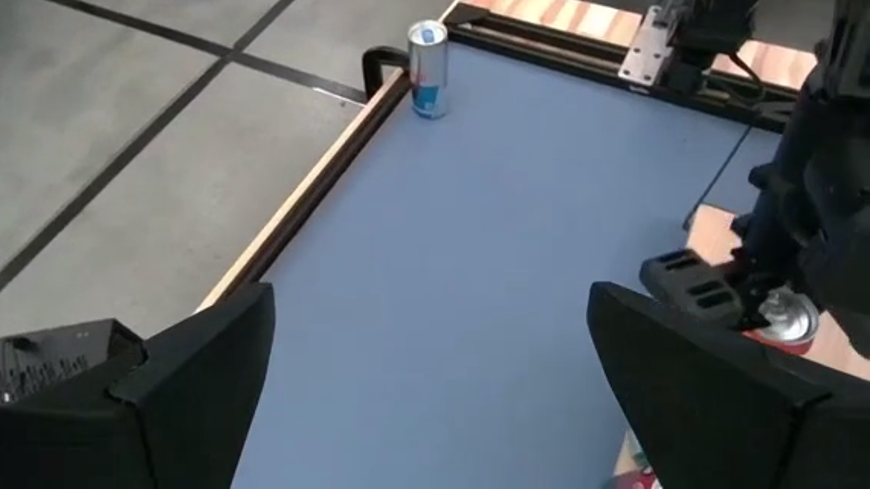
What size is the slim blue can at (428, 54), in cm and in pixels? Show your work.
True size ≈ 14.0 cm
Edge pixels: (428, 20), (428, 118)
Size in the image = 118 - 20 = 98 px
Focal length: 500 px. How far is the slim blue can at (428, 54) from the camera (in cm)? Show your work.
Distance = focal length · true size / size in the image = 500 · 14.0 / 98 = 71.4 cm
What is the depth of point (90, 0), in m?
2.785
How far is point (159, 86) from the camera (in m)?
2.263
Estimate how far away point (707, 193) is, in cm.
62.5
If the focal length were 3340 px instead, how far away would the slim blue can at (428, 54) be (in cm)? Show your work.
Distance = focal length · true size / size in the image = 3340 · 14.0 / 98 = 477.1 cm
